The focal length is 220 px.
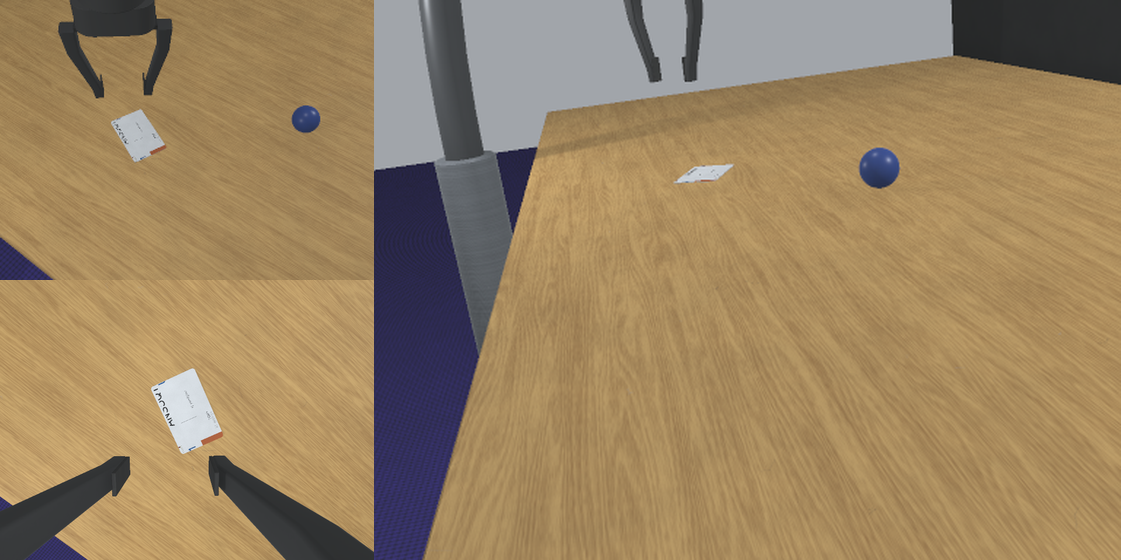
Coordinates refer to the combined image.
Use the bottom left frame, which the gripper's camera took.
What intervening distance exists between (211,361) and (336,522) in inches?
9.88

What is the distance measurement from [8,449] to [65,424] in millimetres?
76

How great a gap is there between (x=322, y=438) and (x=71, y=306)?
0.318m

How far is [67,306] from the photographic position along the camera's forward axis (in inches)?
9.21

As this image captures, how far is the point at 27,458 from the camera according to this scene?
10.14 inches

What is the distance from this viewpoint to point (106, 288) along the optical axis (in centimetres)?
23.2

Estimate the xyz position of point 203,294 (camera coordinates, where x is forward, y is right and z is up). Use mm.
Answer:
(233, 17, 135)

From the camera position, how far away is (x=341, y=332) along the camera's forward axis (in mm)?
239

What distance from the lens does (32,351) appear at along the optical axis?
24.0cm

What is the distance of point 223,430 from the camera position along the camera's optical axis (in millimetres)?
254

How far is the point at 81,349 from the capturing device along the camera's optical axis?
9.46 inches

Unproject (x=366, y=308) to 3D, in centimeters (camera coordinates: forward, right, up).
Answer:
(23.5, 19.4, 12.1)

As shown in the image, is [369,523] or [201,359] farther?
[369,523]

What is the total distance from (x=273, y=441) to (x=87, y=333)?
0.243m

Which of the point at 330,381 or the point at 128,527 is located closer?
the point at 330,381

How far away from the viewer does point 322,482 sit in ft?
0.864

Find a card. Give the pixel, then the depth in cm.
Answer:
[187,411], 25.0 cm
